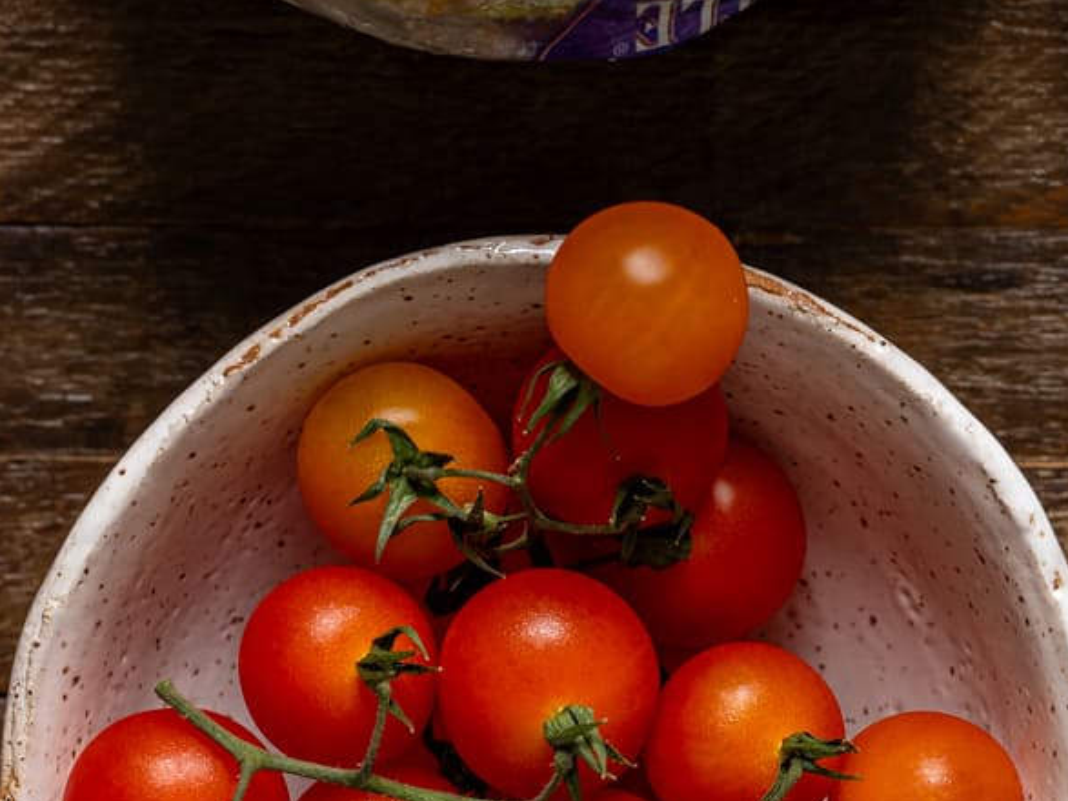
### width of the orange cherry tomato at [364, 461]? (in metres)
Somewhere near 0.028 m.

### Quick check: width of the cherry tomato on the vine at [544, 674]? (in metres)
Around 0.029 m across.

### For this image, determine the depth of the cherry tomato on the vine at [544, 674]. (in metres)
About 0.478 m.

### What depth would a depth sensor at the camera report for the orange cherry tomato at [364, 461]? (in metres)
The depth is 0.495 m.

